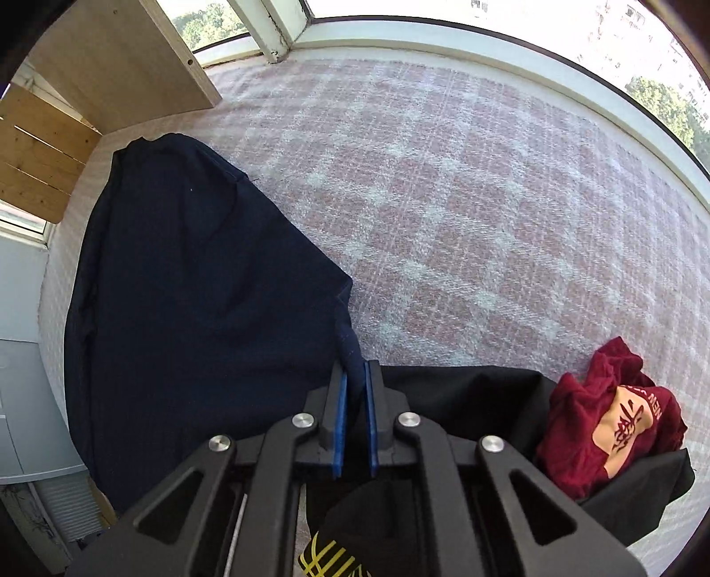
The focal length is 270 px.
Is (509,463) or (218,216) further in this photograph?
(218,216)

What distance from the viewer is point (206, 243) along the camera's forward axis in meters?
0.157

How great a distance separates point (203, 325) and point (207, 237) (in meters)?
0.058

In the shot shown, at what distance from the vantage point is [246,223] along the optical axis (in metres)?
0.151

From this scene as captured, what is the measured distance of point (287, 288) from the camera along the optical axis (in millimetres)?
138

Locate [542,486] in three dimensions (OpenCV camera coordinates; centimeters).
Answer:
(4.2, 4.3, 4.0)

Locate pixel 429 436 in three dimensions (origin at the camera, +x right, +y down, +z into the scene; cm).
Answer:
(1.8, 3.5, 6.1)

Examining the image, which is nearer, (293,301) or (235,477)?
(235,477)

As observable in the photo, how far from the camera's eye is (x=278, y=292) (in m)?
0.139

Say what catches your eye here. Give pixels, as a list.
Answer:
- crumpled red shirt (612, 417)
- pink checked cloth (466, 213)

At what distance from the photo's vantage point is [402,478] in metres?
0.059

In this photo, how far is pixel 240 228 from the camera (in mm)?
152

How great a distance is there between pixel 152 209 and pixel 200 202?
5.3cm

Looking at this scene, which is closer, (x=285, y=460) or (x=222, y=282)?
(x=285, y=460)

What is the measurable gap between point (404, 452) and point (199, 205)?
0.635ft

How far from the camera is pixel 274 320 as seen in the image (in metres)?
0.138

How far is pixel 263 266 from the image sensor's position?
0.143 metres
